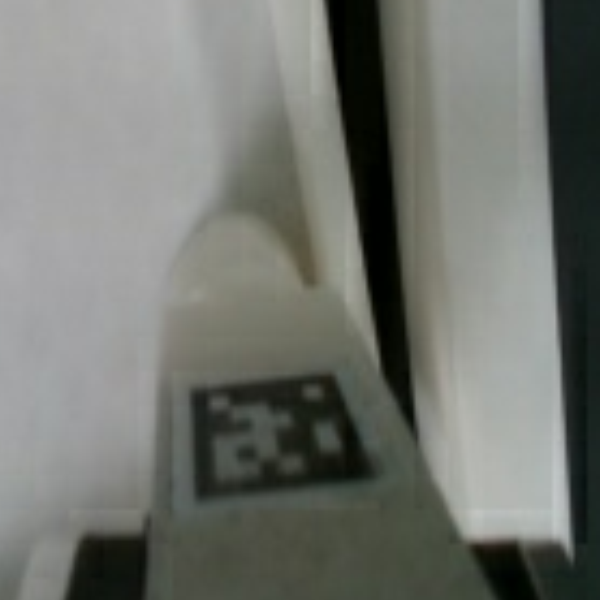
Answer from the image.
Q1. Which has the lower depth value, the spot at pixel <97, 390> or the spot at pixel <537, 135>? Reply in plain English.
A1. The spot at pixel <537, 135> is nearer.

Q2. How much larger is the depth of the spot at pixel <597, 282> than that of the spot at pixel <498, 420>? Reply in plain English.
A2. 31 millimeters, approximately.

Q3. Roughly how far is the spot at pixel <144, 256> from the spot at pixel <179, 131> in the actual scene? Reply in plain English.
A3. About 17 millimeters apart.

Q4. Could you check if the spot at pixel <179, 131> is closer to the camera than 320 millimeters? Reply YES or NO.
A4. YES

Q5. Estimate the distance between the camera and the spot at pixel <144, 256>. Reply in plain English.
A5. It's 142 millimeters away.

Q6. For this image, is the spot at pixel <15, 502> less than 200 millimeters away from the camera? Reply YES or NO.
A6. YES

